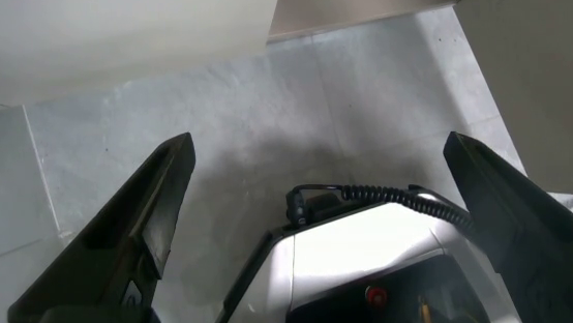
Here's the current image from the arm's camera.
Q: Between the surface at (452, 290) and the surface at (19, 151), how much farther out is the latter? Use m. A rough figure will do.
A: 0.09 m.
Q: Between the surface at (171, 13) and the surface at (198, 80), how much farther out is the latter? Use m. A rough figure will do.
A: 0.31 m.
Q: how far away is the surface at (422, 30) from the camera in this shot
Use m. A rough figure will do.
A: 0.74 m.
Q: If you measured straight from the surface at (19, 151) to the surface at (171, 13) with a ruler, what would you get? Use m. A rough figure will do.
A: 0.42 m.
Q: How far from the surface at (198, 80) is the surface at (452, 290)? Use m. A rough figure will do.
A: 0.57 m.
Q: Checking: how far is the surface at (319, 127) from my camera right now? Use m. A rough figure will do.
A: 0.70 m.
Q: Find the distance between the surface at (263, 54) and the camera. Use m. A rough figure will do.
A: 0.69 m.
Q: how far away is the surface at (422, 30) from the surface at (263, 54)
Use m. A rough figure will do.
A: 0.36 m.
